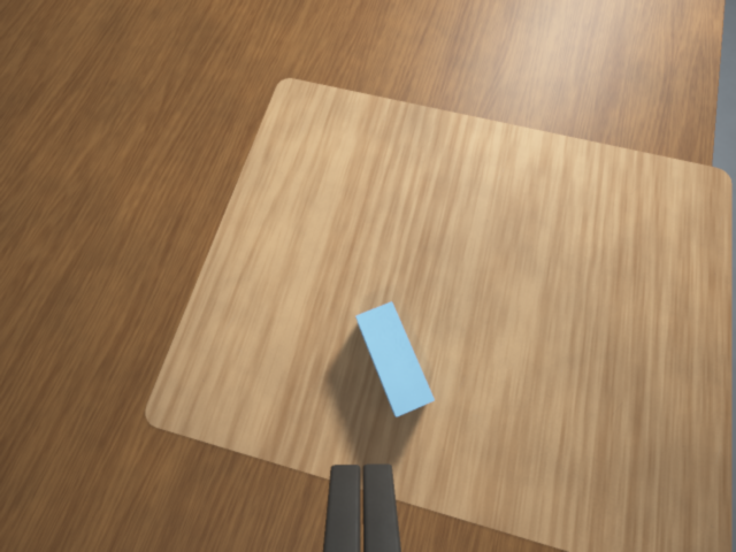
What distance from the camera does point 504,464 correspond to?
25.6 cm

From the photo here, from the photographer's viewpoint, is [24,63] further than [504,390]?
Yes

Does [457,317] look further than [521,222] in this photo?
No

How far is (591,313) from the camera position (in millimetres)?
284

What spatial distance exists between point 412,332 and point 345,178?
5.39 inches

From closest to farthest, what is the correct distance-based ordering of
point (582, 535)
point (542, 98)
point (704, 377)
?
point (582, 535)
point (704, 377)
point (542, 98)

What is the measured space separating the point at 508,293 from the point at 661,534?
175 mm

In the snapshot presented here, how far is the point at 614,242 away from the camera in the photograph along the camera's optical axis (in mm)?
300

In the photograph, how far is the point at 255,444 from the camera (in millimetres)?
261

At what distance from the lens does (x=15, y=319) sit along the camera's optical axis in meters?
0.289

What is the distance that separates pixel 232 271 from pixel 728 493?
36.9 centimetres

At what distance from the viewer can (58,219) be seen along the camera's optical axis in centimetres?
31.2

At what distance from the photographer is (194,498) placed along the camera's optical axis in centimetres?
25.3

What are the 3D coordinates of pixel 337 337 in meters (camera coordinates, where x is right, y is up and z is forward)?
(-0.022, -0.045, 0.281)

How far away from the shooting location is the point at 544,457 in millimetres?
257

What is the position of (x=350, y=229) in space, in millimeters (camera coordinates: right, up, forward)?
(-14, 37, 306)

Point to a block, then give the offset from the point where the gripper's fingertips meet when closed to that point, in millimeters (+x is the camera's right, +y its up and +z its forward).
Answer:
[393, 359], offset (19, 6, 137)

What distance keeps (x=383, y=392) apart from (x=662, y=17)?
0.431m
